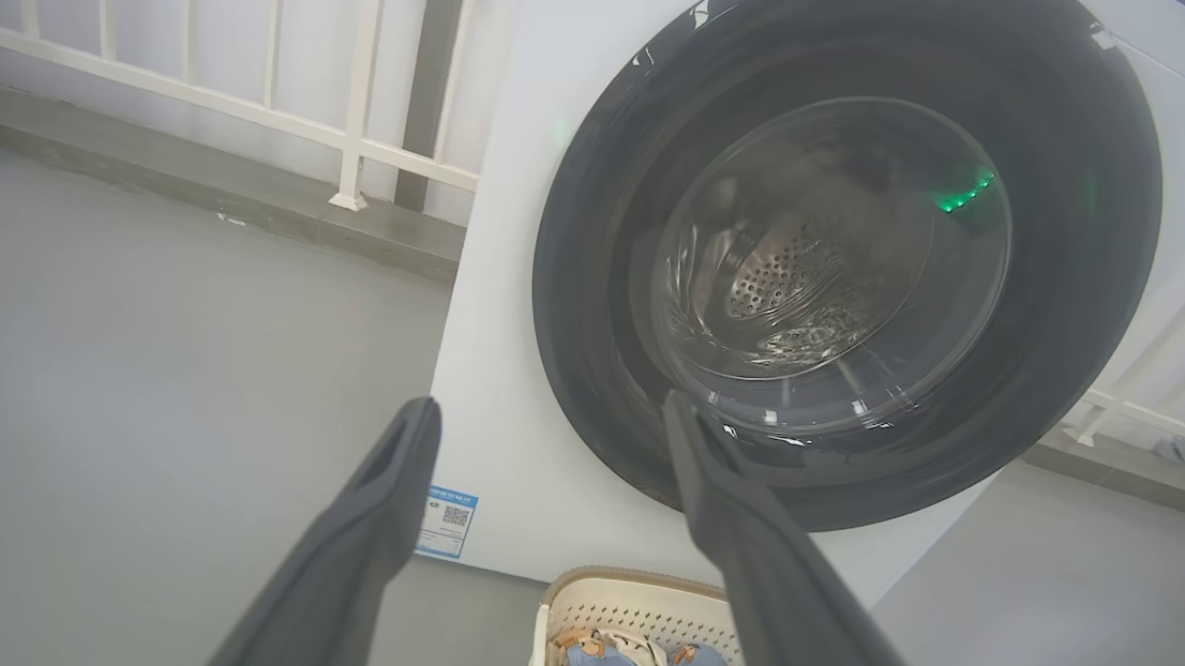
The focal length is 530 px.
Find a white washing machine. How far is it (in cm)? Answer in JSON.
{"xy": [855, 166], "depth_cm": 42.2}
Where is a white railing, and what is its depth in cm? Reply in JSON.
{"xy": [155, 86], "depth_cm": 114.8}
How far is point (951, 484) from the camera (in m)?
0.492
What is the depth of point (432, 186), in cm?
132.5
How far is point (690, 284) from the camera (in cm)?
48.0
